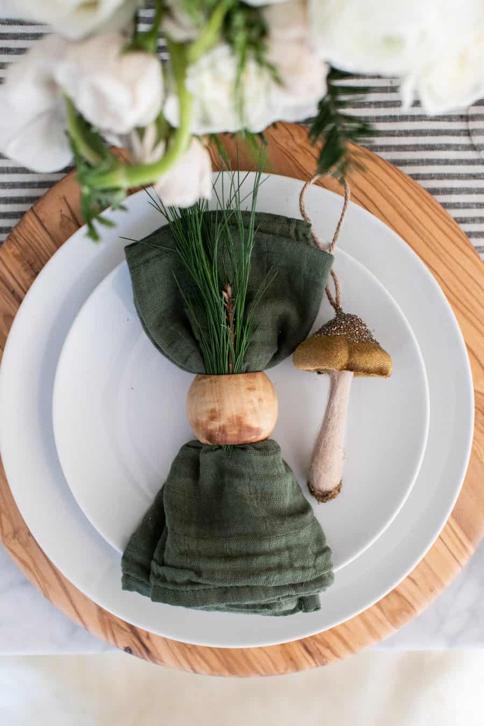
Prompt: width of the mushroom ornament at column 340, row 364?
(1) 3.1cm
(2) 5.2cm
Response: (2)

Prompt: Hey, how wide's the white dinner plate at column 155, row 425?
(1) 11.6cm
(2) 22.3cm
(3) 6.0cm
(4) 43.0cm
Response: (2)

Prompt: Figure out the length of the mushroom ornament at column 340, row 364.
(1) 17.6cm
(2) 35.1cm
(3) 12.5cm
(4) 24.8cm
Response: (1)

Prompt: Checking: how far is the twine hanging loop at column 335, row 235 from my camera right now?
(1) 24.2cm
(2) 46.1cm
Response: (2)

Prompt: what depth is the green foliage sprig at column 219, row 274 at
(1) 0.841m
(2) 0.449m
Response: (2)

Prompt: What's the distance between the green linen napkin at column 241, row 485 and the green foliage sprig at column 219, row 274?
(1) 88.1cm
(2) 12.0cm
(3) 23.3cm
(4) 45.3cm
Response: (2)

